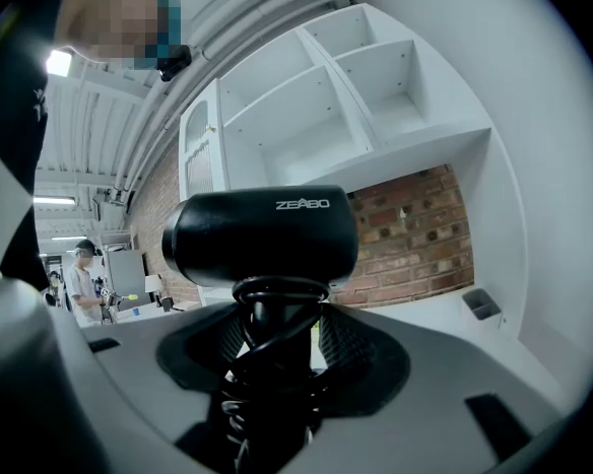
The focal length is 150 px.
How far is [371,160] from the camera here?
0.279m

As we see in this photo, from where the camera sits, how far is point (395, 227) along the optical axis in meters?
0.523

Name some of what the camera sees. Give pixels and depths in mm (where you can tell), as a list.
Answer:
- coiled black power cord [265, 313]
- black barrel-shaped plastic hair dryer [261, 234]: 74 mm

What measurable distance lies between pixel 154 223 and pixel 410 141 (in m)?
2.262

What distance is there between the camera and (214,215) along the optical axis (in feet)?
0.244

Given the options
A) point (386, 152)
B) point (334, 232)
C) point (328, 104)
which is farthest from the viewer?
point (328, 104)

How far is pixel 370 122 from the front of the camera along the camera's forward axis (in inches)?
10.40

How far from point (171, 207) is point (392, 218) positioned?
1716 millimetres

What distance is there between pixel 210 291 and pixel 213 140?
1.866ft

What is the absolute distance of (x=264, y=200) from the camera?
7.9 centimetres

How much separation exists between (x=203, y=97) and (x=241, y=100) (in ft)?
0.620

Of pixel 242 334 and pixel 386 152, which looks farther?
pixel 386 152

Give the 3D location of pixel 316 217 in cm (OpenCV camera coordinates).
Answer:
(1.0, -1.0, 7.6)

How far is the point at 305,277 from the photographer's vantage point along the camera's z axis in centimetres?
7.9

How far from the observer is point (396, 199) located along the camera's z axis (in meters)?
0.513

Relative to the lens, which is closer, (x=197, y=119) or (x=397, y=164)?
(x=397, y=164)

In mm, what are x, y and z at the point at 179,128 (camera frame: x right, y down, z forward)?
(-1226, -1145, 1117)

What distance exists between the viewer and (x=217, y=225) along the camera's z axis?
0.239 feet
